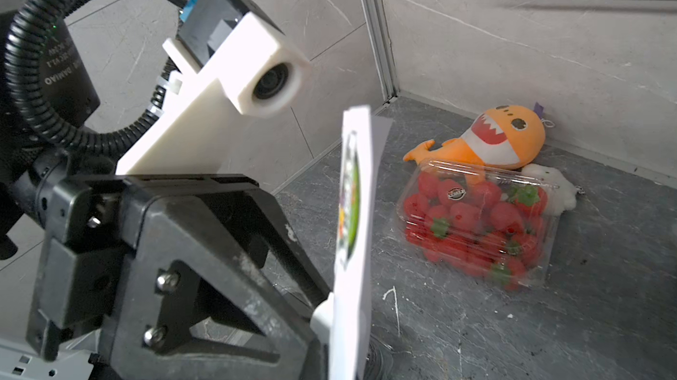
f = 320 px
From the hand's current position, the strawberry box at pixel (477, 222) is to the right.
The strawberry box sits 45 cm from the camera.
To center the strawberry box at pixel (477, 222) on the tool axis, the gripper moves 20 cm to the right and 17 cm down.
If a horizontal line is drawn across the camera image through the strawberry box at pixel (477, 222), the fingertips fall below it.
